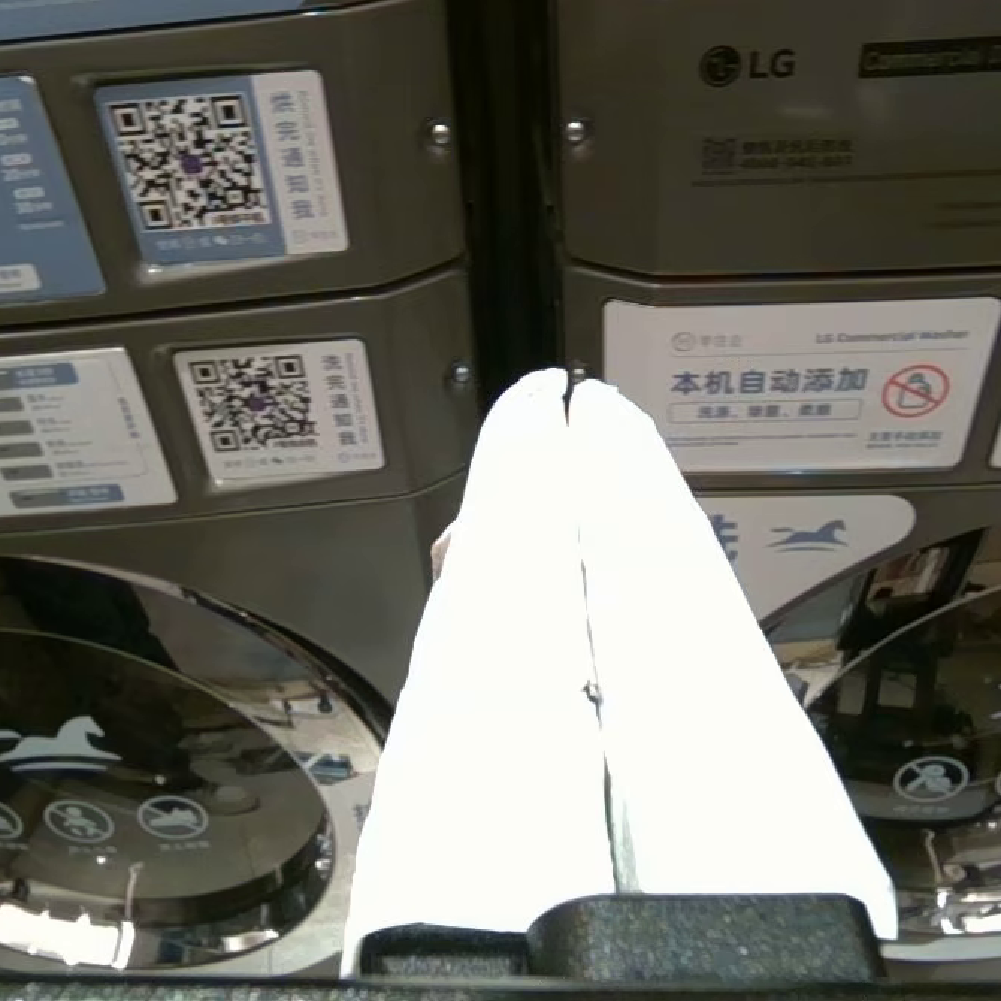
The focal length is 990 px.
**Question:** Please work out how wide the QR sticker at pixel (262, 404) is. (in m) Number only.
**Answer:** 0.104

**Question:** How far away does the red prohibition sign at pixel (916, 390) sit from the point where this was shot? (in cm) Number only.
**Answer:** 52.1

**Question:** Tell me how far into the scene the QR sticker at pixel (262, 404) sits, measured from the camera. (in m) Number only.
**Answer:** 0.545

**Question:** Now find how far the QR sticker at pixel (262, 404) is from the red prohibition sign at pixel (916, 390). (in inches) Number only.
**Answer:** 13.9

